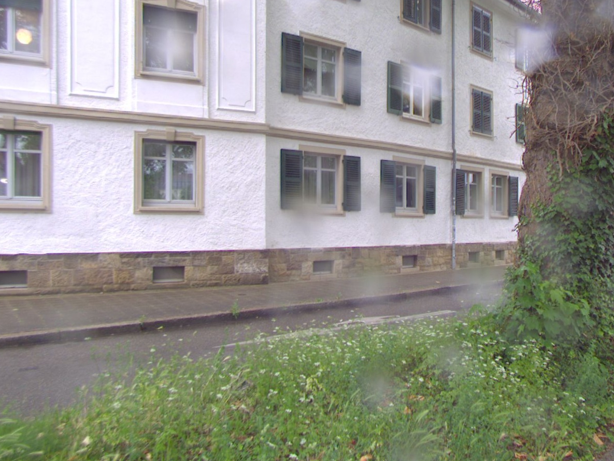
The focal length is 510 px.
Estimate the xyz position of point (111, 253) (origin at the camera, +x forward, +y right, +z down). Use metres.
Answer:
(11.87, -4.27, 0.48)

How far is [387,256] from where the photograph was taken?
1533 cm

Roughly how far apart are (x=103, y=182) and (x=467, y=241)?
11770 millimetres

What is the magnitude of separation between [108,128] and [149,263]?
9.91ft

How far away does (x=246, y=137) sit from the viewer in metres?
12.8

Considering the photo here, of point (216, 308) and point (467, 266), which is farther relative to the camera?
point (467, 266)

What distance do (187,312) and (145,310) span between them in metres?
0.79

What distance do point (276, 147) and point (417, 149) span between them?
16.5 ft

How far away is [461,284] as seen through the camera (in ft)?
42.9

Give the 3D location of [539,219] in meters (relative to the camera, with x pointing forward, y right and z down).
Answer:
(4.69, 2.20, -0.10)

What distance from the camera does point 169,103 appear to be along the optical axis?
40.0 feet

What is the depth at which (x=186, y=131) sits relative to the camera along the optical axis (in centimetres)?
1235

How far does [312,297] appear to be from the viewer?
10.8 metres

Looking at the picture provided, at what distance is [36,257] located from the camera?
11.4m

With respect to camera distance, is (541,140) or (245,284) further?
(245,284)

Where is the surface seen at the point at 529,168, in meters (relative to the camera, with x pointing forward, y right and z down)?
(4.93, 2.22, -0.59)

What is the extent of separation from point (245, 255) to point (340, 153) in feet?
13.0

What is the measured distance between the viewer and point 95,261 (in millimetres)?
11776

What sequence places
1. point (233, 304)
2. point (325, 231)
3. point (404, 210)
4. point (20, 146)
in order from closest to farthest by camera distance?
point (233, 304)
point (20, 146)
point (325, 231)
point (404, 210)

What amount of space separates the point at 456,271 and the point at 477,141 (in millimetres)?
5083

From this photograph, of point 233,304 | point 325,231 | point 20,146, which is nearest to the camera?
point 233,304

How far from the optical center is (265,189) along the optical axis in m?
13.0

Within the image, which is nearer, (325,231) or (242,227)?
(242,227)
